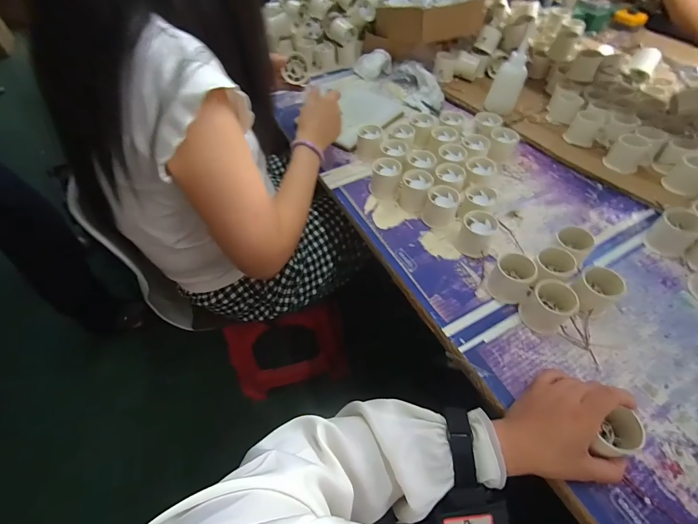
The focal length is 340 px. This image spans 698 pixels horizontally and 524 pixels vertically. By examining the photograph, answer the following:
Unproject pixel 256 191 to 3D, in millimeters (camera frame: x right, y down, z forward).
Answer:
(-127, -96, 462)

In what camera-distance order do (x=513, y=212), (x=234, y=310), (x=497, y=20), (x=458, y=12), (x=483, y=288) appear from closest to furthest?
1. (x=483, y=288)
2. (x=513, y=212)
3. (x=234, y=310)
4. (x=458, y=12)
5. (x=497, y=20)

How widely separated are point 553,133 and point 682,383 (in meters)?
0.513

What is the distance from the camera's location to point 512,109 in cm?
75.1

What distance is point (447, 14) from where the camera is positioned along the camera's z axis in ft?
2.555

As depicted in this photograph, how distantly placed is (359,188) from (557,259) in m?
0.345

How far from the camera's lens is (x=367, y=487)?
0.322 m

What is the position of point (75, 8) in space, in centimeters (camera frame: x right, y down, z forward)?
(-28.2, -26.1, 34.9)

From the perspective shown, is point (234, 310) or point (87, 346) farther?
point (87, 346)

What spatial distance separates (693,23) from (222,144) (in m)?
1.553

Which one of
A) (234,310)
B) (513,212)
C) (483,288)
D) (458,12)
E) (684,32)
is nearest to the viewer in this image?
(483,288)

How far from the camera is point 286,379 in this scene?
1037 millimetres

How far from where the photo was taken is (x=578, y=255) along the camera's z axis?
49.7cm

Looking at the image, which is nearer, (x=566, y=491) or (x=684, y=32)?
(x=566, y=491)

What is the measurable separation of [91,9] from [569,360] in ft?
2.181

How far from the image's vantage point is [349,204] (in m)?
0.612

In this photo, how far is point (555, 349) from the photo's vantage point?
0.439m

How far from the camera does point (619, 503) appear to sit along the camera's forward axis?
33.9cm

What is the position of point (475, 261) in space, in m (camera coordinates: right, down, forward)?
(0.197, 0.000, 0.527)

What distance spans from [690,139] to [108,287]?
5.755ft

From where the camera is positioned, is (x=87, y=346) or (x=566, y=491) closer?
(x=566, y=491)

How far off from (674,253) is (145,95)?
2.460 ft

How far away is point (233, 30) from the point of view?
0.431 meters
